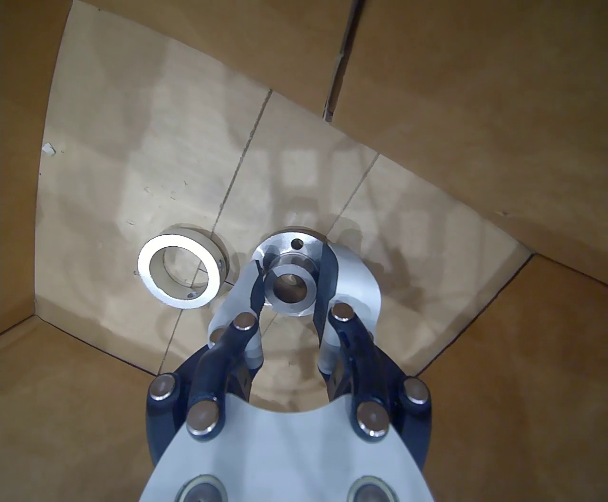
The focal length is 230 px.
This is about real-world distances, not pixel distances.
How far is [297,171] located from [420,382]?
0.108m

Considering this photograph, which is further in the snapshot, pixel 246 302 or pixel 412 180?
pixel 412 180

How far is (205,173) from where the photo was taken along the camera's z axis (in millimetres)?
127

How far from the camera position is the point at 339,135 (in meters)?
0.120

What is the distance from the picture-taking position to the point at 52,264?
15.3cm

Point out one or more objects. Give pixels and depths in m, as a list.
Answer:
- flanged hub (289, 284): 0.139 m

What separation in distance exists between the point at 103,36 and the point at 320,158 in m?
0.128

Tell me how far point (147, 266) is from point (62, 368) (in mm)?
116

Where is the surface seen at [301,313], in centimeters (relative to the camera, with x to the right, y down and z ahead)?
(0.0, 4.0, 13.8)

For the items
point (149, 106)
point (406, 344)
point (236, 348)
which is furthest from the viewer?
point (406, 344)

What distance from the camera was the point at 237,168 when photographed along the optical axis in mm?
126

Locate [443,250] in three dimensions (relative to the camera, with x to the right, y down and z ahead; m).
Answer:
(0.087, 0.002, 0.140)

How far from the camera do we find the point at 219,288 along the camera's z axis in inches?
5.79

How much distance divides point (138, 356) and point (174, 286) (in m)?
0.083

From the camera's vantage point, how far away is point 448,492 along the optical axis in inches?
4.06

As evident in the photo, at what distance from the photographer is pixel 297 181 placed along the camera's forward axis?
128 mm

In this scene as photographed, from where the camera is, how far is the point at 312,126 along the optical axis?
118 mm

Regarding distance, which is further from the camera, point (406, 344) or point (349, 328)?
point (406, 344)
